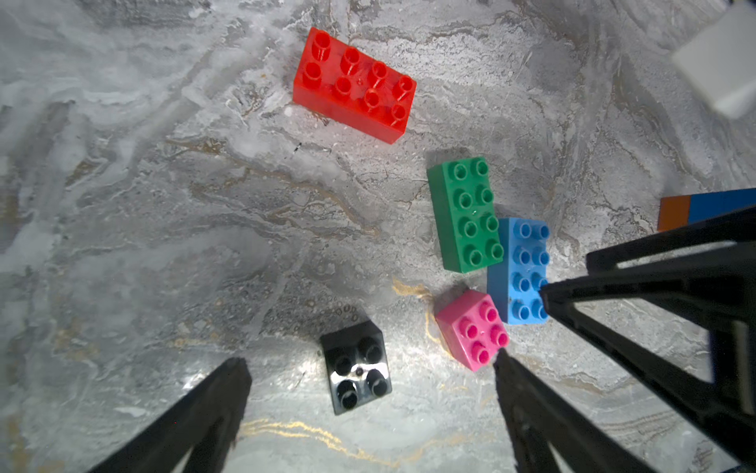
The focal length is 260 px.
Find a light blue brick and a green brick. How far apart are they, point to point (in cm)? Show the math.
Light blue brick: at (518, 274), depth ≈ 17.1 cm
Green brick: at (458, 179), depth ≈ 15.5 cm
Gap across the image ≈ 7.1 cm
Depth gap = 17.1 - 15.5 = 1.6 cm
Distance = √(gap across the image² + depth gap²) = √(7.1² + 1.6²) = 7.3 cm
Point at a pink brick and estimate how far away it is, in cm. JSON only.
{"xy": [473, 330], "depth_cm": 15.5}
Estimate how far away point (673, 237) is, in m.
0.132
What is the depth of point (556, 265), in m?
0.206
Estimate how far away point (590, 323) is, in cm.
13.7
